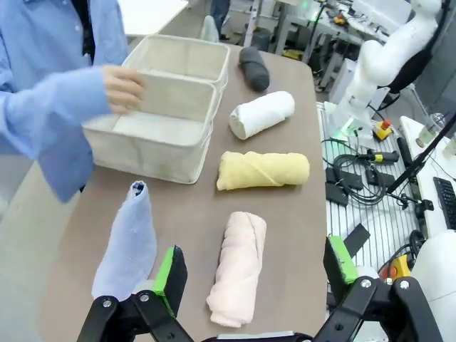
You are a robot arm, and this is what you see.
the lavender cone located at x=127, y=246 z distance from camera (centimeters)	40.2
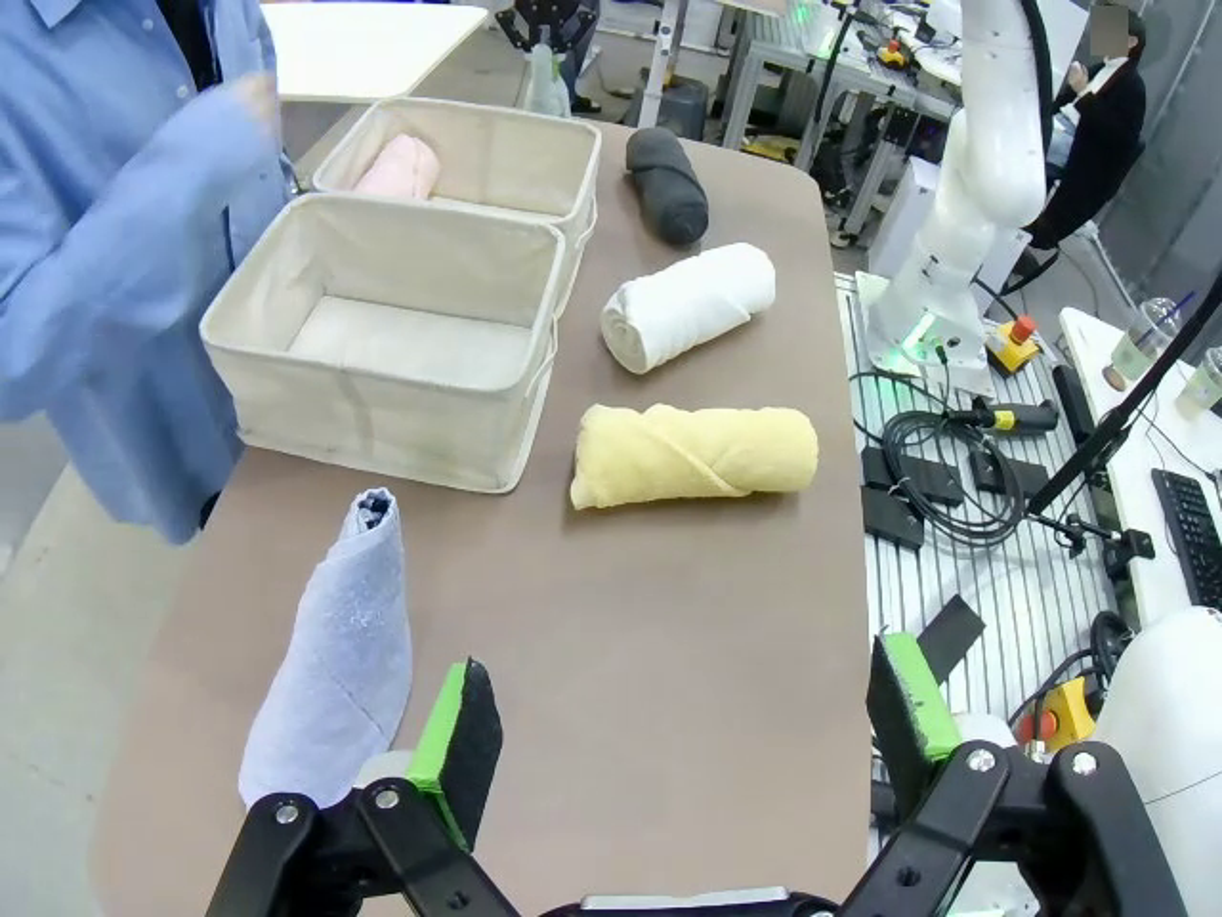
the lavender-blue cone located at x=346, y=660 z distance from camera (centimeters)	40.8
